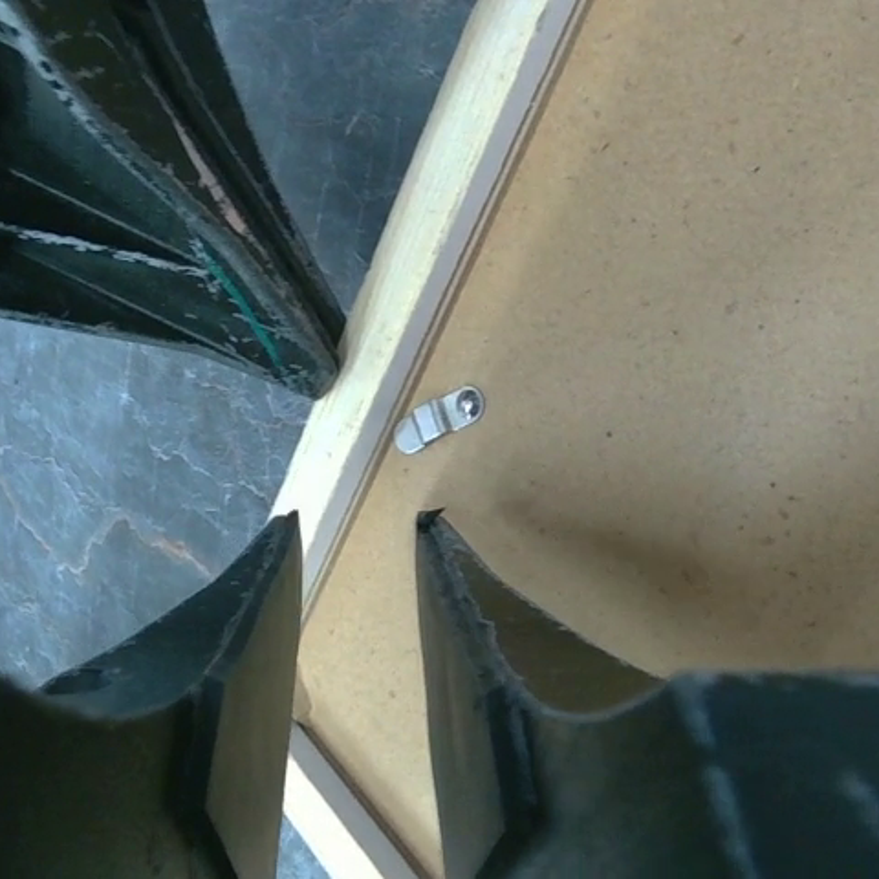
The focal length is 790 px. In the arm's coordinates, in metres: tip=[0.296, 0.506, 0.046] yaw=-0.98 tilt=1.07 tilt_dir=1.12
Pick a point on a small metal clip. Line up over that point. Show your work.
Small metal clip: pixel (453, 411)
Where the gripper would land: (432, 519)
Offset right in the picture ≈ 0.006 m
Offset up in the picture ≈ 0.023 m
Picture right, in the arm's axes = (cos(yaw), sin(yaw)) = (cos(-0.98), sin(-0.98)) = (0.557, -0.830)
Picture up, in the arm's axes = (-sin(yaw), cos(yaw)) = (0.830, 0.557)
Move = offset right × picture right + offset up × picture up = 0.006 × (0.557, -0.830) + 0.023 × (0.830, 0.557) = (0.022, 0.008) m
New position = tip + move = (0.296, 0.506) + (0.022, 0.008) = (0.318, 0.514) m
Length of the move = √(0.022² + 0.008²) = 0.023 m
Already lined up (within 0.02 m)? 0.023 ≥ 0.02, so no
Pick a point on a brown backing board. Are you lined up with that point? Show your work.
Brown backing board: pixel (793, 334)
Where the gripper would land: (432, 519)
Offset right in the picture ≈ 0.070 m
Offset up in the picture ≈ 0.034 m
Picture right, in the arm's axes = (cos(yaw), sin(yaw)) = (cos(-0.98), sin(-0.98)) = (0.557, -0.830)
Picture up, in the arm's axes = (-sin(yaw), cos(yaw)) = (0.830, 0.557)
Move = offset right × picture right + offset up × picture up = 0.070 × (0.557, -0.830) + 0.034 × (0.830, 0.557) = (0.067, -0.039) m
New position = tip + move = (0.296, 0.506) + (0.067, -0.039) = (0.363, 0.467) m
Length of the move = √(0.067² + (-0.039)²) = 0.078 m
Lined up (within 0.02 m)? 0.078 ≥ 0.02, so no
